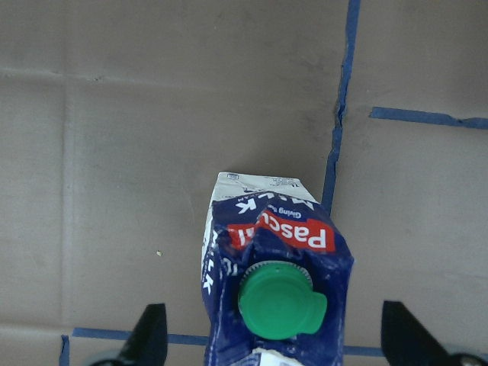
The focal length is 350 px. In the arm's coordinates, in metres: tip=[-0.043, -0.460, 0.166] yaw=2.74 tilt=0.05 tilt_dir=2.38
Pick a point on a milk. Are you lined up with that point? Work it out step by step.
Milk: pixel (271, 274)
Spot straight below the gripper: (271, 311)
Offset right in the picture ~ -0.001 m
Offset up in the picture ~ 0.023 m
Picture right, in the arm's axes = (cos(yaw), sin(yaw)) = (cos(2.74), sin(2.74)) = (-0.920, 0.391)
Picture up, in the arm's axes = (-sin(yaw), cos(yaw)) = (-0.391, -0.920)
Move = offset right * picture right + offset up * picture up = -0.001 * (-0.920, 0.391) + 0.023 * (-0.391, -0.920) = (-0.008, -0.022) m
New position = tip + move = (-0.043, -0.460) + (-0.008, -0.022) = (-0.051, -0.482) m
Length of the move = sqrt((-0.008)**2 + (-0.022)**2) = 0.023 m
Lined up (within 0.02 m)? 0.023 >= 0.02, so no
